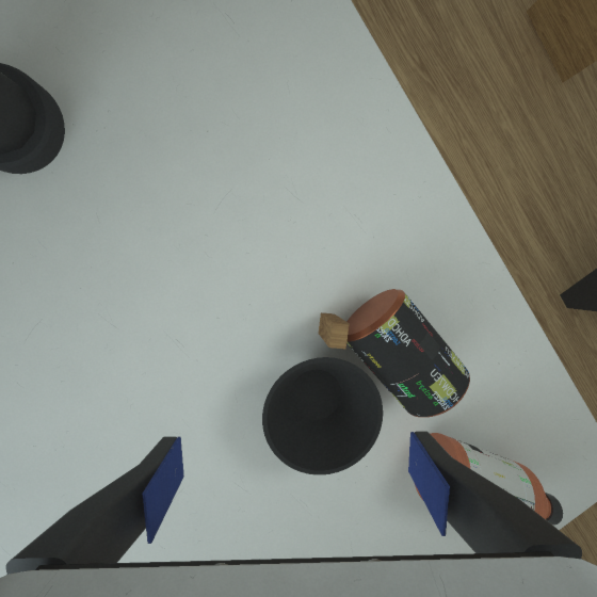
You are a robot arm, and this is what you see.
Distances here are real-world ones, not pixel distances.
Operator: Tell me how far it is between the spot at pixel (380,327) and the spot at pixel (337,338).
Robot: approximately 38 millimetres
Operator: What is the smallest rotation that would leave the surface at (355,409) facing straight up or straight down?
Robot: approximately 64°
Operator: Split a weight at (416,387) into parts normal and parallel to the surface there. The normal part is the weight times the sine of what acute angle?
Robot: approximately 61°
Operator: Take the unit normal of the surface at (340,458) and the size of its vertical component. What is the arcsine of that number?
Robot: approximately 23°
